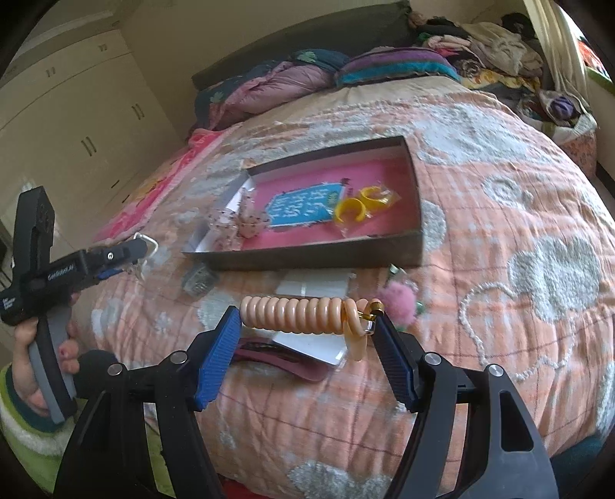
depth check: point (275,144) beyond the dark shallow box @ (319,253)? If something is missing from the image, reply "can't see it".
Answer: Yes.
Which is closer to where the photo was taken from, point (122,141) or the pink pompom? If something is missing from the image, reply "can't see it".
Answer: The pink pompom.
